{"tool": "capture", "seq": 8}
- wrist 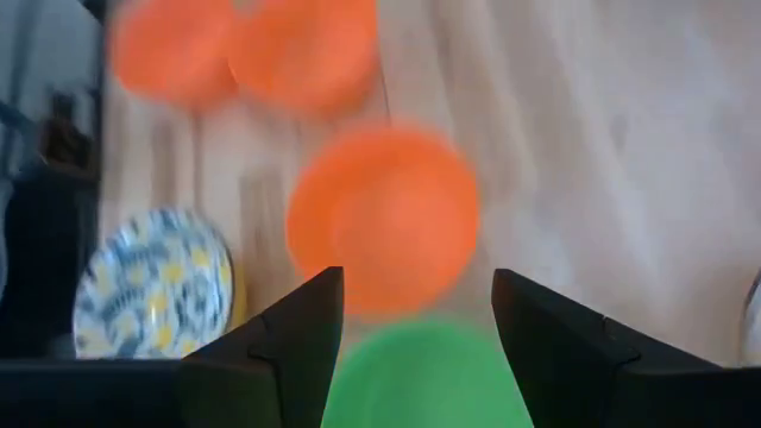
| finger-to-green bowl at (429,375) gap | 5.8 inches |
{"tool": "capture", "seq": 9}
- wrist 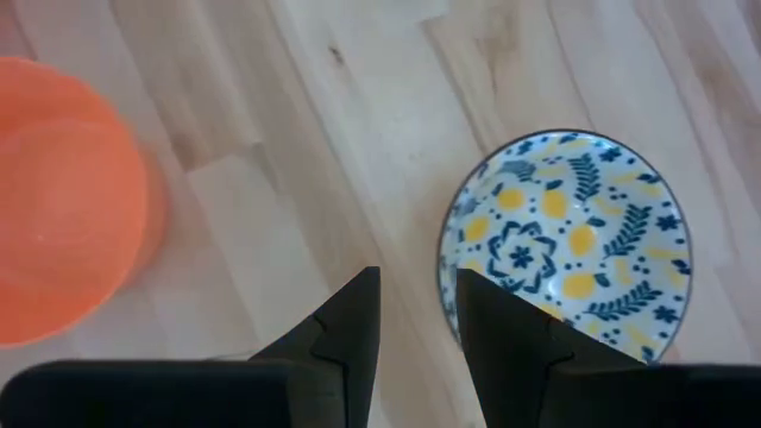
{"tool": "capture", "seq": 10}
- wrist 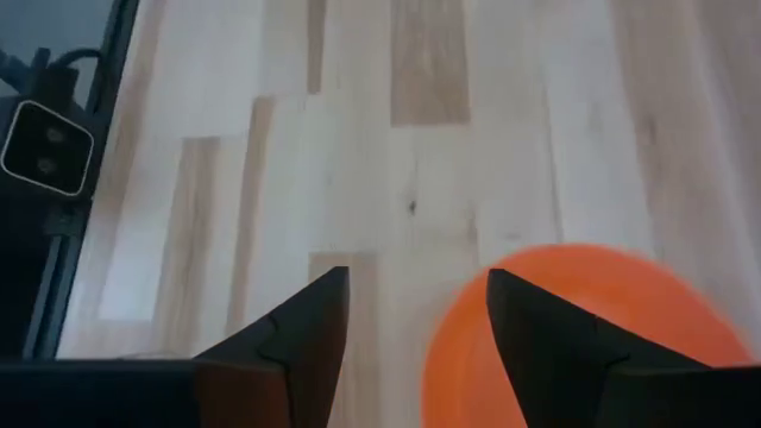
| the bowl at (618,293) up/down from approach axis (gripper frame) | Down 1.4 inches |
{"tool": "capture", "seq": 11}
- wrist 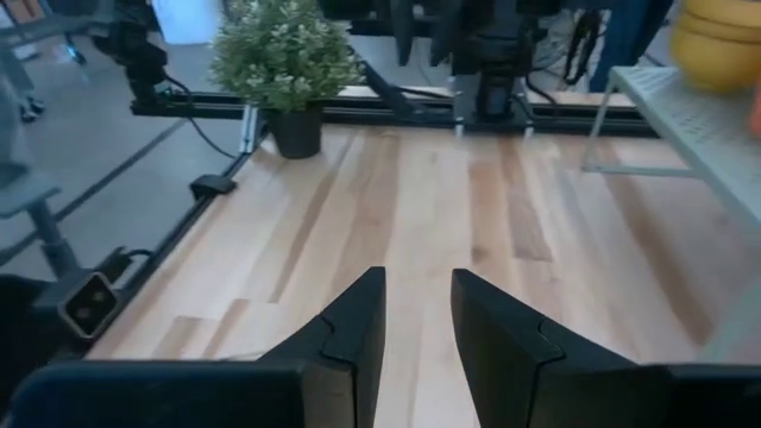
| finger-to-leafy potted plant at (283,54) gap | 16.0 inches |
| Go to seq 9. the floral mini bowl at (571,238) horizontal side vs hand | Right |
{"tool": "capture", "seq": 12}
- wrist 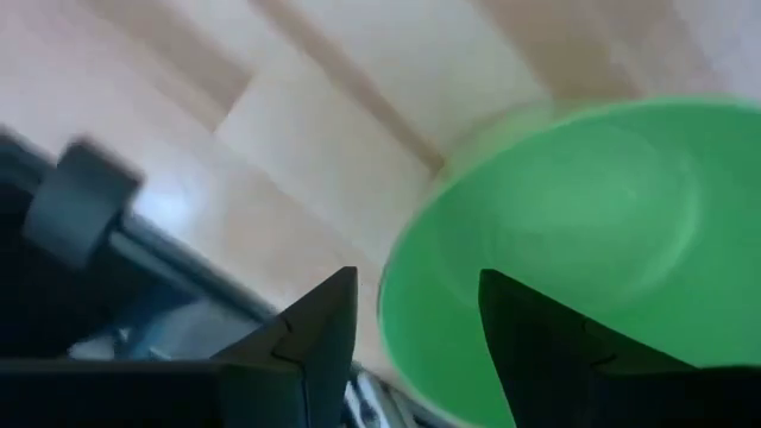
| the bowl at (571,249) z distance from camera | 5.5 inches |
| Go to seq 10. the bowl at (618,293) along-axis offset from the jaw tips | 2.0 inches |
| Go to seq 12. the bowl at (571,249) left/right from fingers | Right 2.3 inches |
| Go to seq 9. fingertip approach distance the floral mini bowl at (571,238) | 3.9 inches |
